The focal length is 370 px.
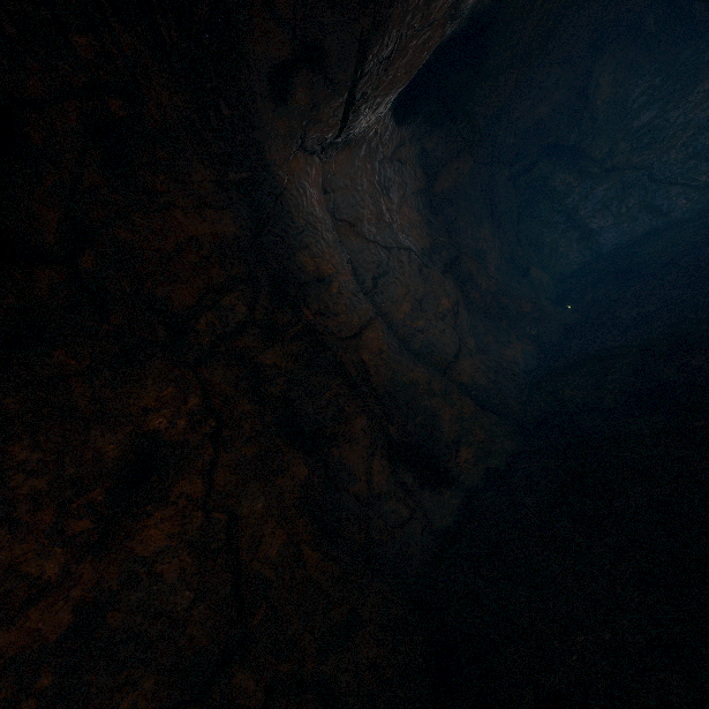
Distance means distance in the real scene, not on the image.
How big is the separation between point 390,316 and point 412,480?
2.45 m

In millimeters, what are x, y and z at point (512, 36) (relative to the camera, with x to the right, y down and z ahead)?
(2613, -5249, 6079)

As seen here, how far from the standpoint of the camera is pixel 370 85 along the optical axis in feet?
13.6

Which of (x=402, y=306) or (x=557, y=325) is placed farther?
(x=557, y=325)

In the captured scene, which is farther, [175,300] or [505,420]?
[505,420]

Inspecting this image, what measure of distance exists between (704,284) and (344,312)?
18.0 feet

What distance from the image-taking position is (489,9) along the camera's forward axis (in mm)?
5380

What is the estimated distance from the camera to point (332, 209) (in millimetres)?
5341

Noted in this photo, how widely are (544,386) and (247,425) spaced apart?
4.11m

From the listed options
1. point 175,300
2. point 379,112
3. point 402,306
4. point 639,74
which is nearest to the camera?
point 175,300

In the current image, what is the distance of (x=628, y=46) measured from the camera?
811cm

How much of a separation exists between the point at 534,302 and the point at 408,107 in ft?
14.1

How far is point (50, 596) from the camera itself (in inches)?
93.4

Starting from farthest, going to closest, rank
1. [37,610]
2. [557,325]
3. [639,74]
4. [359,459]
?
1. [639,74]
2. [557,325]
3. [359,459]
4. [37,610]

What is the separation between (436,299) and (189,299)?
3.90 meters

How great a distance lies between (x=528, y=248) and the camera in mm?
10567

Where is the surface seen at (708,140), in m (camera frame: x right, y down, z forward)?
(8.33, -5.04, 8.57)

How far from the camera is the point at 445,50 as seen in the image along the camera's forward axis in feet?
17.7

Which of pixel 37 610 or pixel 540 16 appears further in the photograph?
pixel 540 16

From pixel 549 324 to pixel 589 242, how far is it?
18.5ft

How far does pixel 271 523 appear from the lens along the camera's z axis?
302 centimetres

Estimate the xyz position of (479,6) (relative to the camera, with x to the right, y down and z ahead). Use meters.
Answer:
(1.66, -4.62, 4.89)

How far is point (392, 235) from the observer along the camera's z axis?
20.1 feet
